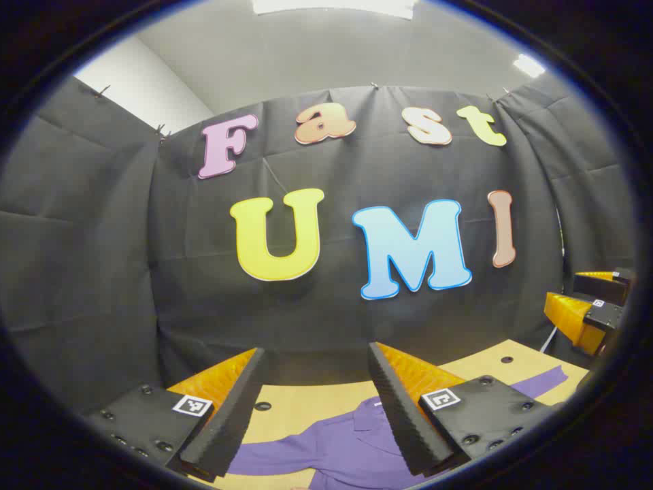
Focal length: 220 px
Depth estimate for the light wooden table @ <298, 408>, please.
0.505 m.
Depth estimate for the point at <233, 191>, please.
0.739 m.
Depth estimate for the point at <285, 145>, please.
0.727 m.
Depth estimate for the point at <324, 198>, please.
0.707 m.
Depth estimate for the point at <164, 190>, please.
0.783 m.
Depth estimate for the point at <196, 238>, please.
0.738 m.
